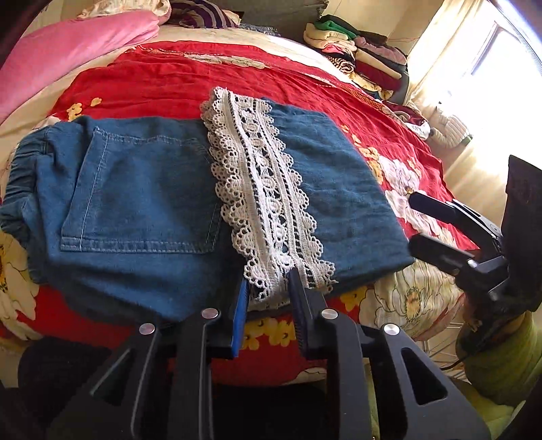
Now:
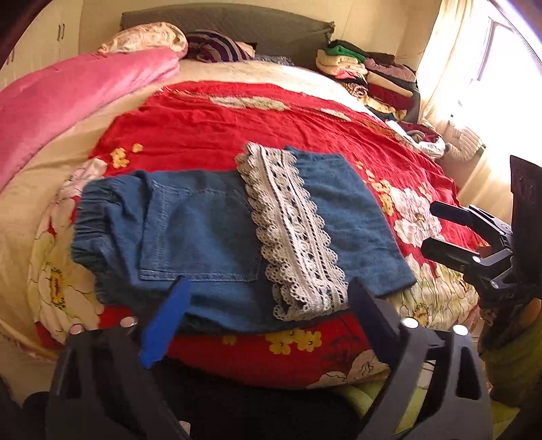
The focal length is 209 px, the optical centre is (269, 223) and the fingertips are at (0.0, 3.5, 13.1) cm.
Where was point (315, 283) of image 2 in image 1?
[280, 260]
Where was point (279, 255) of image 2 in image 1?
[237, 215]
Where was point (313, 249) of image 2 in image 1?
[286, 210]
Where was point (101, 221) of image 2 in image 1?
[29, 178]
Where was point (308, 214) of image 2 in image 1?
[282, 168]
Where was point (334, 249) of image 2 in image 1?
[313, 213]
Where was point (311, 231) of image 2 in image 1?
[284, 187]
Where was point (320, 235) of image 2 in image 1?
[296, 194]
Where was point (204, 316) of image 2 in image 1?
[136, 301]
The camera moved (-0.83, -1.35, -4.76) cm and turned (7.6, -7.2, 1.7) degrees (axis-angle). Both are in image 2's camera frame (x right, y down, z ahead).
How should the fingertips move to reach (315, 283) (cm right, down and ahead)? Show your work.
Same point in image 1: (280, 260)
Lens distortion: small
Without the rotation = (280, 260) rotated by (-7.6, 7.2, -1.7) degrees = (309, 290)
Parallax in y = 290 − 283 = 7 px, too small to triangulate
Estimated depth ≈ 16.2 cm
Right of the camera ≈ 3.8 cm
Down from the camera ≈ 4.9 cm
From the fingertips = (right, down, depth) − fingertips = (3.8, 4.9, 16.2) − (0.0, 3.5, 13.1) = (3.8, 1.4, 3.1) cm
Between the fingers? no
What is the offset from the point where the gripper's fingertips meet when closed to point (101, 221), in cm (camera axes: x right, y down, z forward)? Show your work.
Same point in image 1: (29, 178)
Lens distortion: too large to triangulate
Estimated depth ≈ 12.8 cm
Right of the camera ≈ -13.5 cm
Down from the camera ≈ -0.1 cm
From the fingertips = (right, down, depth) − fingertips = (-13.5, -0.1, 12.8) − (0.0, 3.5, 13.1) = (-13.5, -3.6, -0.3) cm
Between the fingers? no
